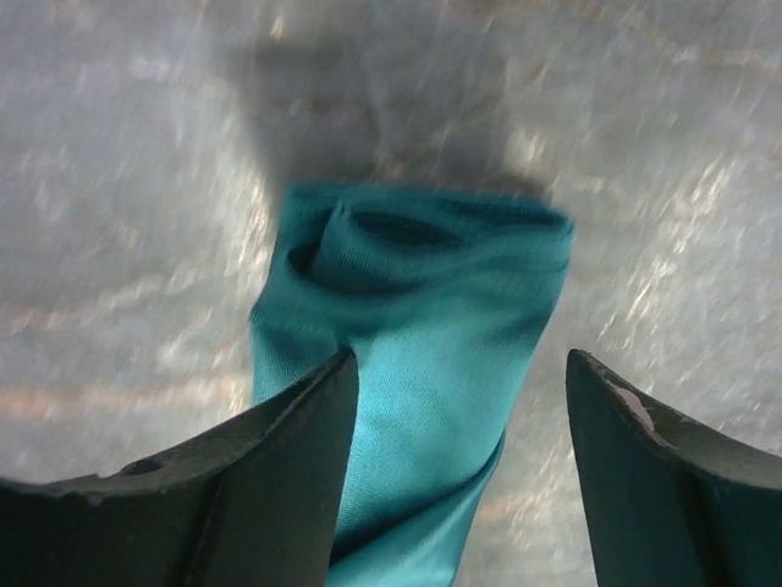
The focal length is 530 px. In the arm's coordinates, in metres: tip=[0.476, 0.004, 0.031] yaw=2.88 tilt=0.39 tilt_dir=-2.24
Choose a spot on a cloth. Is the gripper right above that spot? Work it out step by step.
Cloth: at (417, 275)
Where the gripper would land: (459, 361)
Error right in the picture ≈ -0.011 m
Error up in the picture ≈ 0.031 m
Picture right, in the arm's axes = (cos(yaw), sin(yaw)) = (cos(2.88), sin(2.88)) = (-0.966, 0.259)
Picture up, in the arm's axes = (-sin(yaw), cos(yaw)) = (-0.259, -0.966)
Move = error right × picture right + error up × picture up = -0.011 × (-0.966, 0.259) + 0.031 × (-0.259, -0.966) = (0.003, -0.033) m
Goal = tip + move = (0.476, 0.004) + (0.003, -0.033) = (0.479, -0.029) m
Distance to move = √(0.003² + (-0.033)²) = 0.033 m
Lined up (within 0.02 m)? 0.033 ≥ 0.02, so no
